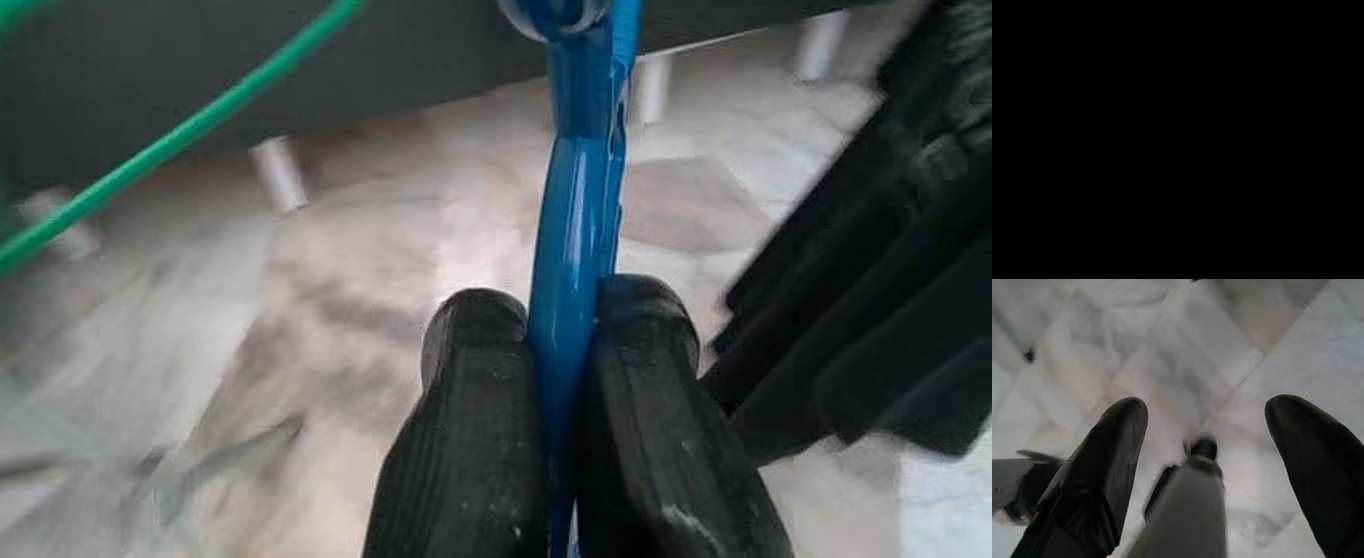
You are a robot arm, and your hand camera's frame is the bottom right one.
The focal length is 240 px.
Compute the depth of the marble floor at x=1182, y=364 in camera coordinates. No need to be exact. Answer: 62 cm
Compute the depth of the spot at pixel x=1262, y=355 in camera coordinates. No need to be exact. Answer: 59 cm
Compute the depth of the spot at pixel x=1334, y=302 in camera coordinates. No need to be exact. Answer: 55 cm
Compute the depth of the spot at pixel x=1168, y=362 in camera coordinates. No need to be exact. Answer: 63 cm
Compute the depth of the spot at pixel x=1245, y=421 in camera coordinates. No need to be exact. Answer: 60 cm
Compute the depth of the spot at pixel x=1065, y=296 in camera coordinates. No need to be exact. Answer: 69 cm
